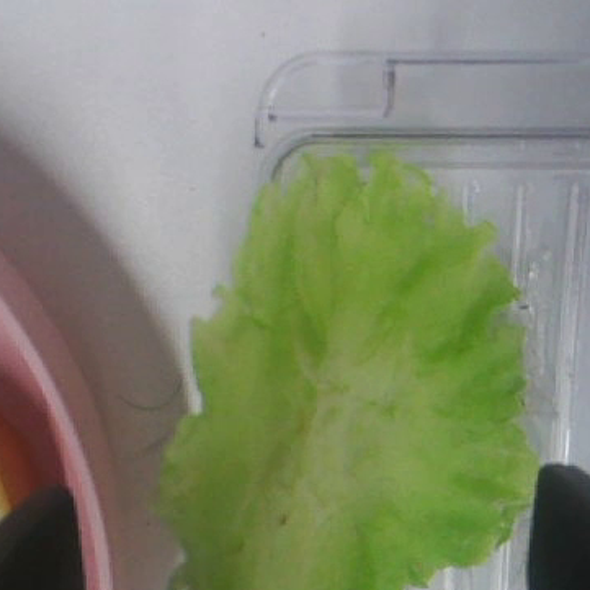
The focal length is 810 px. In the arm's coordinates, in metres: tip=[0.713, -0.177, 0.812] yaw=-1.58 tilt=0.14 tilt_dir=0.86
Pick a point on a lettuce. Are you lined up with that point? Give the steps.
Lettuce: at (353, 458)
Going straight down, the gripper lands at: (300, 483)
Error right in the image ~ 0.009 m
Error up in the image ~ -0.010 m (measured in the arm's xy plane; from this camera angle, the point appears above the landing spot)
Image right, in the arm's axes = (cos(yaw), sin(yaw)) = (cos(-1.58), sin(-1.58)) = (-0.009, -1.000)
Image up, in the arm's axes = (-sin(yaw), cos(yaw)) = (1.000, -0.009)
Move = error right * image right + error up * image up = 0.009 * (-0.009, -1.000) + (-0.010) * (1.000, -0.009) = (-0.010, -0.009) m
Target = tip + move = (0.713, -0.177) + (-0.010, -0.009) = (0.703, -0.186) m
Distance to move = sqrt((-0.010)**2 + (-0.009)**2) = 0.013 m
Lined up (within 0.02 m)? 0.013 < 0.02, so yes
